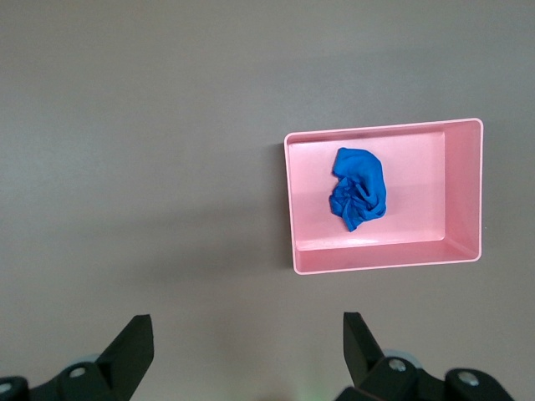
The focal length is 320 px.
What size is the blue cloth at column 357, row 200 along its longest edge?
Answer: around 14.3 centimetres
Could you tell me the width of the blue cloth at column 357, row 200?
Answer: around 9.4 centimetres
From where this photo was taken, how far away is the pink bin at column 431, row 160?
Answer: around 61.4 centimetres
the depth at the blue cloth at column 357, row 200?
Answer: around 59.6 centimetres
